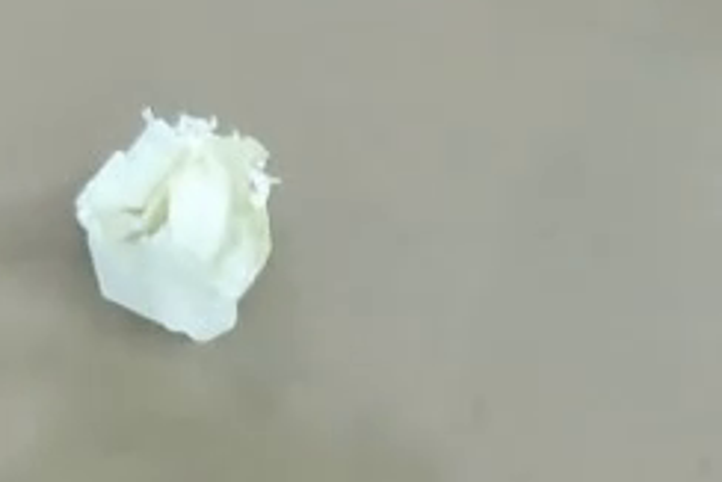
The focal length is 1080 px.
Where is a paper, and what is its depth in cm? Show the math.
Location: (176, 211)
Edges: (93, 178), (264, 259)
Apparent size = sqrt((264 - 93)^2 + (259 - 178)^2) = 189 px
Real size: about 5.4 cm
Distance = focal length * real size / apparent size = 1080 * 5.4 / 189 = 30.9 cm
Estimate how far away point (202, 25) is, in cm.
33.9
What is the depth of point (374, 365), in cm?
34.7
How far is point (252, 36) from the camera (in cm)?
34.2
